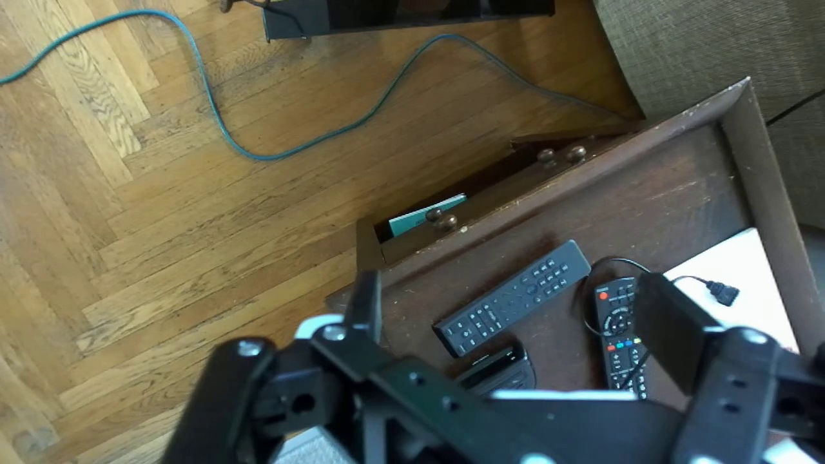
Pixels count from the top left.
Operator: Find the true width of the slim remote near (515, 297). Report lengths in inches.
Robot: 1.8
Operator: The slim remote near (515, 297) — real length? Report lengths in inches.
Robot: 7.0
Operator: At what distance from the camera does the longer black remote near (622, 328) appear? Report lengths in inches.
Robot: 20.9
